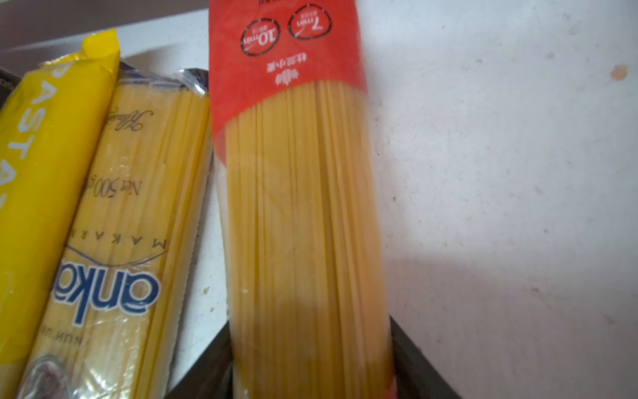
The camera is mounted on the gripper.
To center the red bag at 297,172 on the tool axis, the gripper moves 5 mm left and 59 mm up.
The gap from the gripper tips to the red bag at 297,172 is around 61 mm.
